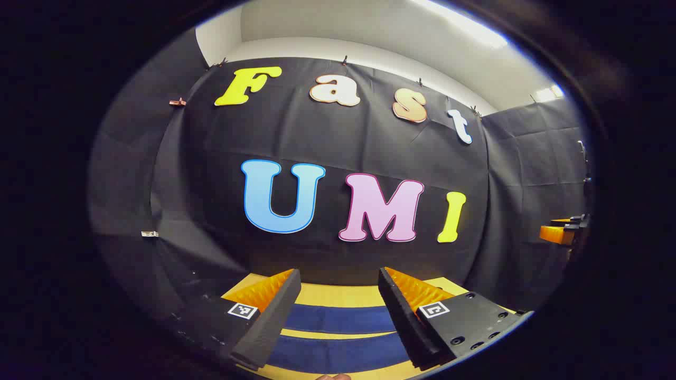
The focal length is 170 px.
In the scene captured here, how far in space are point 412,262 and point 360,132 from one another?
65.5 cm

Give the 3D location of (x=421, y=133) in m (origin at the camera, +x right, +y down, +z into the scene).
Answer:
(0.363, -0.288, 0.623)

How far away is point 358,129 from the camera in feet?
1.976

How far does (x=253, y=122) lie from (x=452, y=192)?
91.9 cm

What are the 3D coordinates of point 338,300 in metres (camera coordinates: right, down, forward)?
(0.003, 0.496, 0.559)

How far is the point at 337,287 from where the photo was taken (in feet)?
2.117

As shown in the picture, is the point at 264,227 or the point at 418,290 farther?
the point at 264,227

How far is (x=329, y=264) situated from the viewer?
0.609 metres

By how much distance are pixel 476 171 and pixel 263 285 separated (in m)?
0.967

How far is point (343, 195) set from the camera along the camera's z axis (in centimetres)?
60.4

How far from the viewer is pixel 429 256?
0.640 meters

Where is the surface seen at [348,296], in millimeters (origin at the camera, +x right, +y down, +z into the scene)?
(46, 495, 586)

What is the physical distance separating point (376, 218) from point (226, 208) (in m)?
0.591

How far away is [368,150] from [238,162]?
0.502m

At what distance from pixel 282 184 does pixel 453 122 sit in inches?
34.21

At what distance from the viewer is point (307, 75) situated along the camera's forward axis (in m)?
0.588

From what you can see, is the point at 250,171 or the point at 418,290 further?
the point at 250,171

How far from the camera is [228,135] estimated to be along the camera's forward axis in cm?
56.1

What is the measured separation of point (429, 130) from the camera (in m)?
0.626

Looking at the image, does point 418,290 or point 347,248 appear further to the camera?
point 347,248

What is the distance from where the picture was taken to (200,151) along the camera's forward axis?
55.6 centimetres
